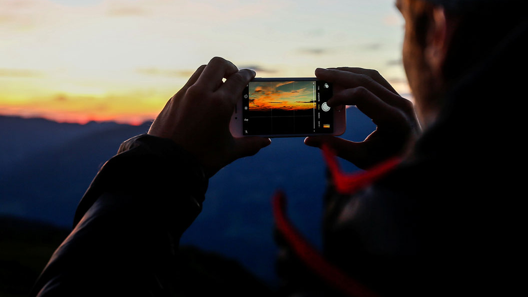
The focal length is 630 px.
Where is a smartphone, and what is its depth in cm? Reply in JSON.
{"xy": [287, 109], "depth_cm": 76.5}
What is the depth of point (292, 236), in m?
0.35
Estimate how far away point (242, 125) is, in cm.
77.0
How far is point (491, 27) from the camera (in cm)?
34.4
